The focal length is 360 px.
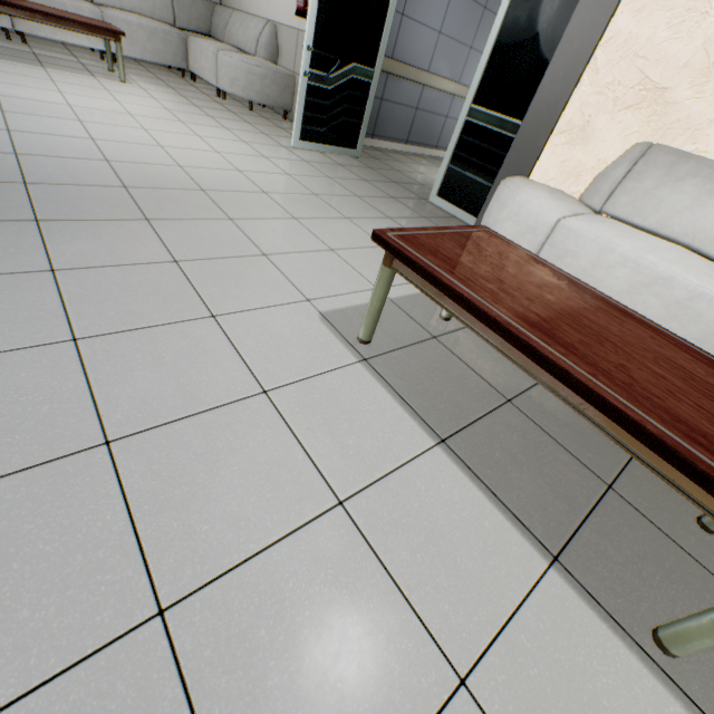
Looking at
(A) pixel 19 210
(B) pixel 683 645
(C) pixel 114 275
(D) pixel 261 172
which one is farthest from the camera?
(D) pixel 261 172

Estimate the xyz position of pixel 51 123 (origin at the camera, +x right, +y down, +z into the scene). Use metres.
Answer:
(-2.48, -1.90, 2.90)

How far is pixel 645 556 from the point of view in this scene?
4.02 ft

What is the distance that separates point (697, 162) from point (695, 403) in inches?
88.7

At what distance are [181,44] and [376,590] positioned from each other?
26.7ft

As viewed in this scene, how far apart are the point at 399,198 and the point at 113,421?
11.9 ft

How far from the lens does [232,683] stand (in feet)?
2.41

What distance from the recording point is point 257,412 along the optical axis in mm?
1263

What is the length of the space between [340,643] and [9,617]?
27.1 inches

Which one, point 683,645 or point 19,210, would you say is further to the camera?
point 19,210

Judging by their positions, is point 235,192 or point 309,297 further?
point 235,192

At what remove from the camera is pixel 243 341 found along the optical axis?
4.99 ft

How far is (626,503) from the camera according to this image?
1.39 meters

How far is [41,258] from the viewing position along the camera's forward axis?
159cm

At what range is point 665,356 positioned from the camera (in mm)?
1204

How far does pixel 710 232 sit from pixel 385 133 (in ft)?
16.5

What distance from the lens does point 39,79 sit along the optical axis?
12.4ft

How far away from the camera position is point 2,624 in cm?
71

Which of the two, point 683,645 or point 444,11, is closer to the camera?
point 683,645

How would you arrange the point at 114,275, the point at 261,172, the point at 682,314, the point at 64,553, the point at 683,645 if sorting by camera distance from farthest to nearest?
1. the point at 261,172
2. the point at 682,314
3. the point at 114,275
4. the point at 683,645
5. the point at 64,553

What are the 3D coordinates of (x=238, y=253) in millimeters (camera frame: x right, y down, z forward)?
(-691, -600, 2076)

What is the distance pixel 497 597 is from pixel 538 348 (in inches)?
27.8

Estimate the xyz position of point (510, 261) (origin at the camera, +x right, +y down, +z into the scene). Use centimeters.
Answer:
(66, -41, 154)
